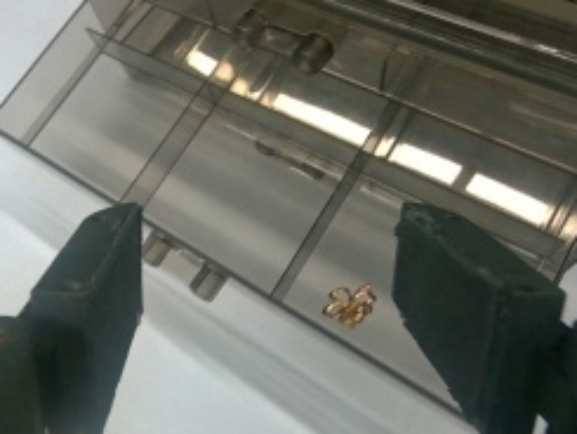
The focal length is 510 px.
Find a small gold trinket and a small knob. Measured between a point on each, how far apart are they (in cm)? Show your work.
Small gold trinket: pixel (349, 305), depth ≈ 18.2 cm
Small knob: pixel (312, 48), depth ≈ 16.7 cm
Difference in the image plane ≈ 8.8 cm
Depth difference = 18.2 − 16.7 = 1.5 cm
Distance = √(difference in the image plane² + depth difference²) = √(8.8² + 1.5²) = 8.9 cm
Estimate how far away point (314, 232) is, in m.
0.233
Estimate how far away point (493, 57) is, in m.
0.134
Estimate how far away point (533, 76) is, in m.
0.130
